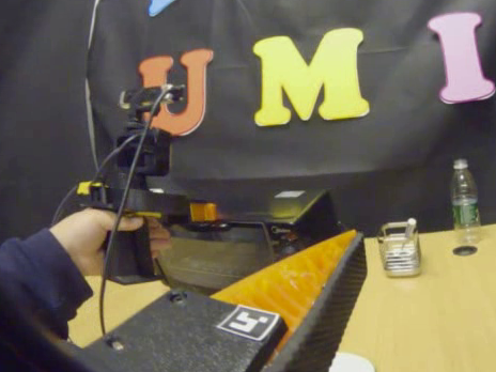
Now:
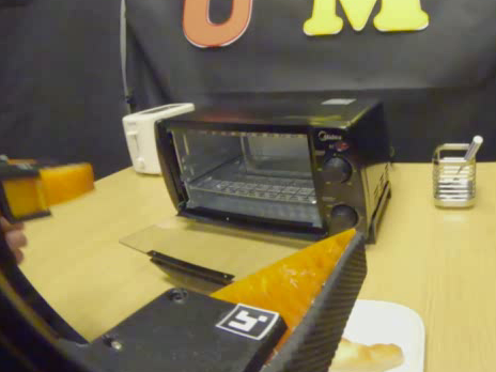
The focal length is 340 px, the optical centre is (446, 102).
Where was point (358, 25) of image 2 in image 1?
[305, 114]
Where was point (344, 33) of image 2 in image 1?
[292, 123]
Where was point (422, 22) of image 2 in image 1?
[363, 109]
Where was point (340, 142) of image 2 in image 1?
[290, 234]
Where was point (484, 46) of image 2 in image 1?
[423, 126]
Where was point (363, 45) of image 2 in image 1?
[311, 133]
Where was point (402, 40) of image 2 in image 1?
[346, 126]
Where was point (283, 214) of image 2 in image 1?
hidden
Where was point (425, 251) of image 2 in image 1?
[379, 320]
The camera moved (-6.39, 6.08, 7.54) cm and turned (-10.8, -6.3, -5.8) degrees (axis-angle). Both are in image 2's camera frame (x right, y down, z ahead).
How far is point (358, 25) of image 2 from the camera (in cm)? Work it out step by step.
Same point in image 1: (305, 114)
Lens distortion: too large to triangulate
Depth ≈ 92.4 cm
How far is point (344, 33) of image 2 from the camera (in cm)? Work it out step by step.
Same point in image 1: (292, 123)
Lens distortion: too large to triangulate
Depth ≈ 91.9 cm
